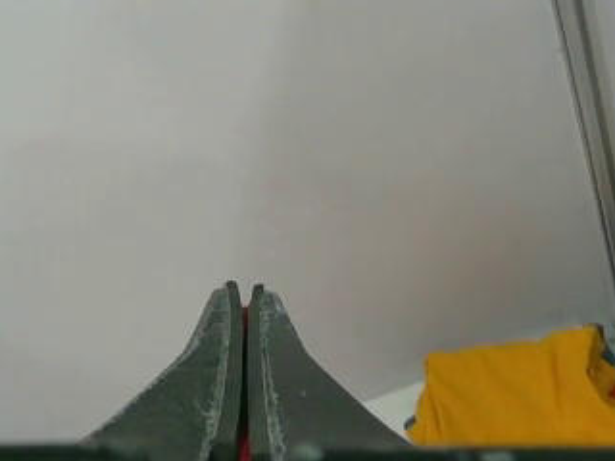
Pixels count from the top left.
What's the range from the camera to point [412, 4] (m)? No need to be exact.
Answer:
0.74
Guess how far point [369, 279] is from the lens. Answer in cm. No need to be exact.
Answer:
90
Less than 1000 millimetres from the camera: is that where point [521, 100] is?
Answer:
Yes
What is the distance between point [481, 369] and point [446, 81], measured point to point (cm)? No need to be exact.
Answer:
32
